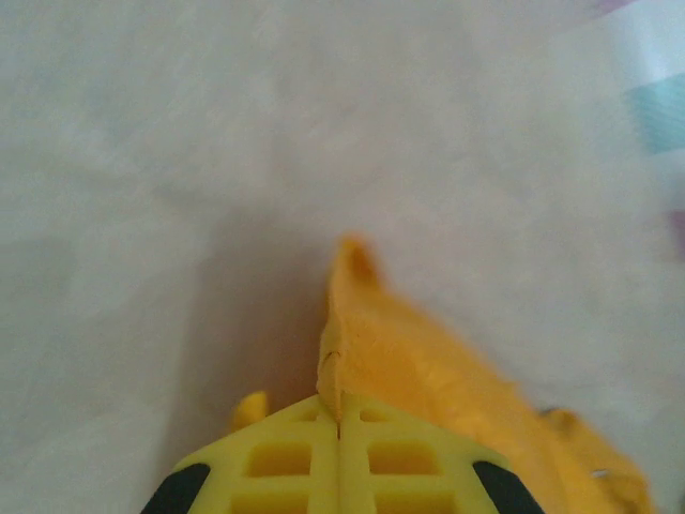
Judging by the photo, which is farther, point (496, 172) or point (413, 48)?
point (496, 172)

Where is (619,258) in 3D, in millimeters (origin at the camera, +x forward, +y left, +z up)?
(414, -282, 0)

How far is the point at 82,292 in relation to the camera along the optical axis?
0.469ft

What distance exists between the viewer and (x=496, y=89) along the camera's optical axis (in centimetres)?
29.2

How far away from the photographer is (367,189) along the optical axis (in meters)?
0.22

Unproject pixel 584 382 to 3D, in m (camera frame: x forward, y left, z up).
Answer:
(0.364, -0.217, -0.109)

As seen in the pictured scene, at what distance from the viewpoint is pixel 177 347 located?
0.528 ft

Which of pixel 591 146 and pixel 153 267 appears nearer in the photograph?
pixel 153 267

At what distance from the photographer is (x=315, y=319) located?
0.20 m

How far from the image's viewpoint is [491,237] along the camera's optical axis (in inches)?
11.22

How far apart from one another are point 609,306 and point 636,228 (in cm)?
10.8

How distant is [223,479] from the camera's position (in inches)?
2.38

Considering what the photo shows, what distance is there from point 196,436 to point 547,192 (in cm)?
30.4

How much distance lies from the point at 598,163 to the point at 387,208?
0.914 feet

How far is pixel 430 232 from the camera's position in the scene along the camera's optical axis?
0.817 feet

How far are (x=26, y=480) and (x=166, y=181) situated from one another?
10.9cm

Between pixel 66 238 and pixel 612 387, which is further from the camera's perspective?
pixel 612 387

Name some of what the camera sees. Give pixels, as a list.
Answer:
- t-shirt (428,369)
